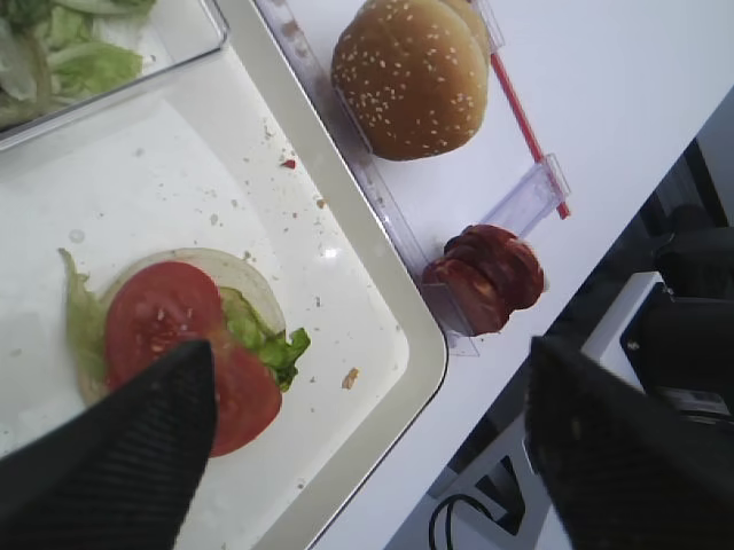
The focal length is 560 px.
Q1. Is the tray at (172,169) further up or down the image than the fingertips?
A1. Up

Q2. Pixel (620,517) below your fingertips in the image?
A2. Yes

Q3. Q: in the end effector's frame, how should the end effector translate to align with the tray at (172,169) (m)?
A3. Left 0.093m, up 0.007m

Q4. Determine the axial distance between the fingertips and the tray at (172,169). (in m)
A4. 0.165m

